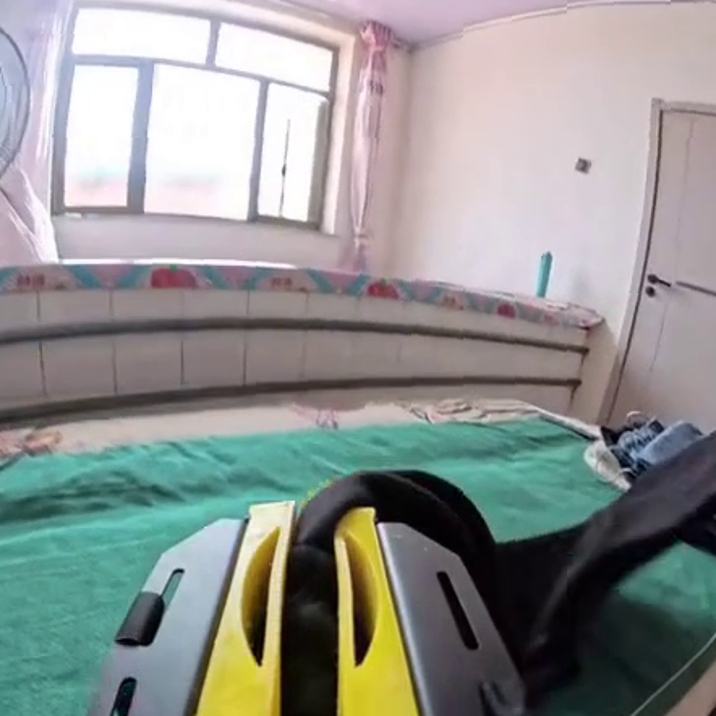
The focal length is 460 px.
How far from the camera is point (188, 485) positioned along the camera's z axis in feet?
2.661

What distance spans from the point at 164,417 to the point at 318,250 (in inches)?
153.99

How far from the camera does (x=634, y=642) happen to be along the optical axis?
0.504 m

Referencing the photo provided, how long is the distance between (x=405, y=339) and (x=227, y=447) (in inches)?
63.07

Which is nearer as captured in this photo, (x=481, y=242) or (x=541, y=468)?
(x=541, y=468)

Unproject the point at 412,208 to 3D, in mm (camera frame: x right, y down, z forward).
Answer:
(596, -1656, 5044)

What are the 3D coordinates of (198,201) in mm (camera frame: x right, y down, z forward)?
(-1465, -1580, 4272)

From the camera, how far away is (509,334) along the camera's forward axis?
2905mm

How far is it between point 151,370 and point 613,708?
5.983 ft

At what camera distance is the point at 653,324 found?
304.4 centimetres

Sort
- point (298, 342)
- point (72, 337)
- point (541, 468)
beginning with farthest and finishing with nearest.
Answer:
point (298, 342)
point (72, 337)
point (541, 468)

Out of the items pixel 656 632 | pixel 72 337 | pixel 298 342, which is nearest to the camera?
pixel 656 632

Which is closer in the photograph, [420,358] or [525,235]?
[420,358]

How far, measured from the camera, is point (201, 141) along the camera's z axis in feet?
13.731

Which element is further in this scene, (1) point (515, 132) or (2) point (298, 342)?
(1) point (515, 132)

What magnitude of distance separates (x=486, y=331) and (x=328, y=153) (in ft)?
10.520

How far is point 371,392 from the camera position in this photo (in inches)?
93.55

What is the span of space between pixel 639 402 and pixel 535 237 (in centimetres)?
162.1

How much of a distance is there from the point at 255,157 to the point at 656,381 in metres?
4.058

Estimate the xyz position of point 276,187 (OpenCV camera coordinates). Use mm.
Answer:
(-793, -1809, 4708)

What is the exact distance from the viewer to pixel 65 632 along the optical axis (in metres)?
0.395

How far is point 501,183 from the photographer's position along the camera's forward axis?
4.168m

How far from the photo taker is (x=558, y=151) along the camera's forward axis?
12.131 ft
